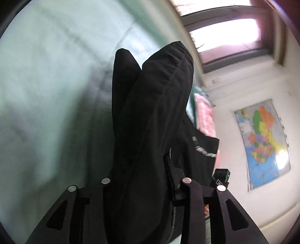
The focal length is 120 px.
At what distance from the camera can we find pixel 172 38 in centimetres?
63.8

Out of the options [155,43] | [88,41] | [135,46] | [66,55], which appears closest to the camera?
[66,55]

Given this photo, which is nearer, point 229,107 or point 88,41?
point 88,41

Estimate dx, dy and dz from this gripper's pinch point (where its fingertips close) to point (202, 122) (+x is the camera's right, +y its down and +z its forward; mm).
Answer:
(422, -79, 719)

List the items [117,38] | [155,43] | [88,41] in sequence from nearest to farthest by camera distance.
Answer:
[88,41]
[117,38]
[155,43]

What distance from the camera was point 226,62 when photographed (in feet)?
2.885

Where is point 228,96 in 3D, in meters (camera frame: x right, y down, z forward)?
(0.866, -0.342, 1.001)

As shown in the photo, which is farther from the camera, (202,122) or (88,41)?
(202,122)

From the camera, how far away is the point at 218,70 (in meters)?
0.976

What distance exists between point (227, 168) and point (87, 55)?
1278 millimetres

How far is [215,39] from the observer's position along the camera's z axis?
0.700 m

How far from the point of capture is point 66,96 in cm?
10.6

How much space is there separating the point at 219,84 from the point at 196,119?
585mm

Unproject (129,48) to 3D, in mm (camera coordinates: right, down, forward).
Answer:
(-52, -219, 260)

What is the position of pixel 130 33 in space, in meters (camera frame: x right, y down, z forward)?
(-0.061, -0.311, 0.285)

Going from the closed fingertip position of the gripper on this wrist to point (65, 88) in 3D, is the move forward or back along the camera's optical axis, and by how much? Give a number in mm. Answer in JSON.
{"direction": "back", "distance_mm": 25}

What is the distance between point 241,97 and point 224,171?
1.061m

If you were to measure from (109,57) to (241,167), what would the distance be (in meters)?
1.293

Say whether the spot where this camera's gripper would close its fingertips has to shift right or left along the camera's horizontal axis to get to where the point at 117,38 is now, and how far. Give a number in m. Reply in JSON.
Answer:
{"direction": "left", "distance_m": 0.077}

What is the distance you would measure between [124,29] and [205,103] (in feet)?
2.867

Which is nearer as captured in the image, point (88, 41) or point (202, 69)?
point (88, 41)

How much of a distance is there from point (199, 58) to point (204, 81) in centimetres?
24.7

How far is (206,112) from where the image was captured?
2.944 feet

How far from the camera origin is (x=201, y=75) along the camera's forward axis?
95.9 cm

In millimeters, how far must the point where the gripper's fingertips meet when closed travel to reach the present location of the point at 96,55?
179

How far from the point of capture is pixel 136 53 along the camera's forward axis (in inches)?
11.36

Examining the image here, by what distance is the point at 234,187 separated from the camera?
80.1 cm
